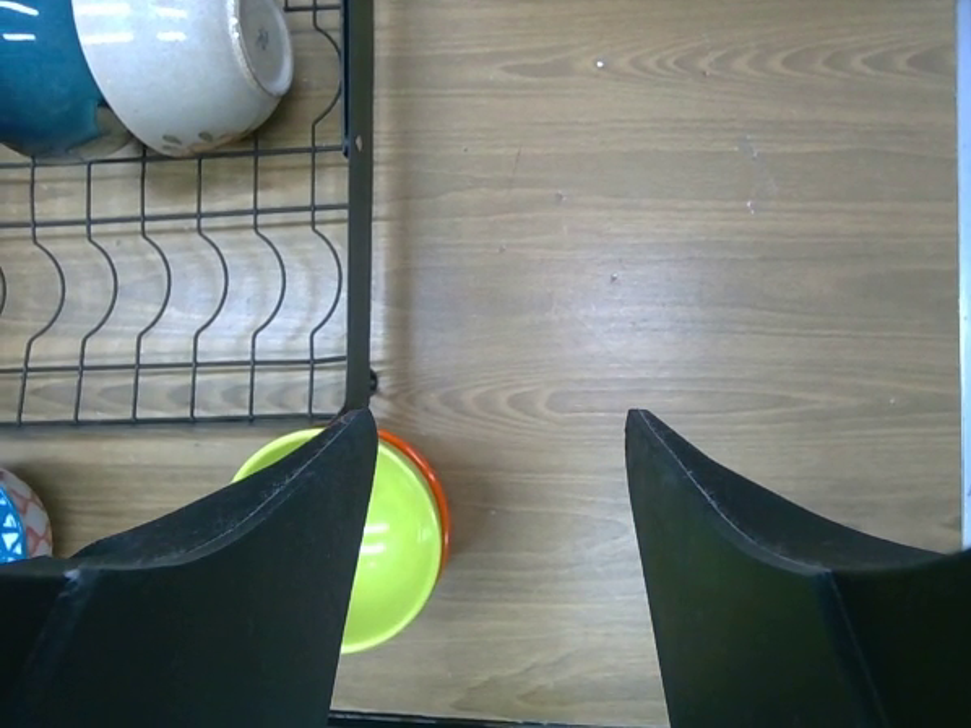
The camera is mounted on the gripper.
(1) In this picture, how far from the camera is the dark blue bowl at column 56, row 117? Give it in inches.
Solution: 12.5 inches
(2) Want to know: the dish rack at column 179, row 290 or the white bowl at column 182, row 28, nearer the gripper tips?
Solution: the white bowl
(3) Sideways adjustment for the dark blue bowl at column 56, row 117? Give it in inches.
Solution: left: 9.0 inches
